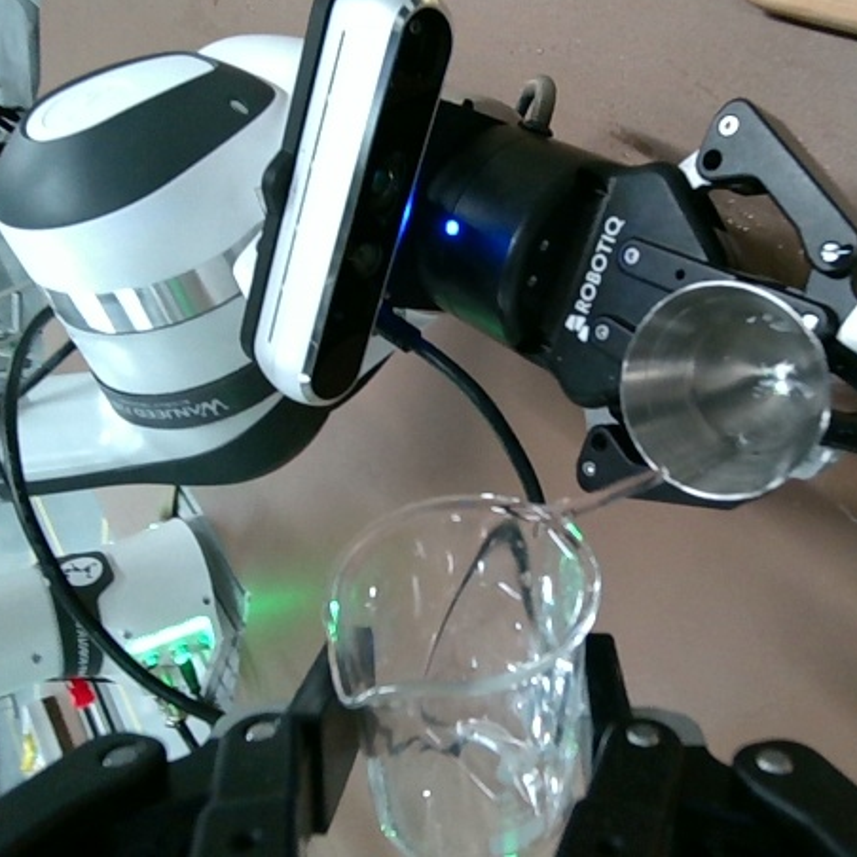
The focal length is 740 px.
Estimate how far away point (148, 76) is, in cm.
28.1
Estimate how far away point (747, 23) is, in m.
0.29
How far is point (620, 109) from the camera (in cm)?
34.0
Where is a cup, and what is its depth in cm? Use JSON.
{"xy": [463, 605], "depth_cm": 16.0}
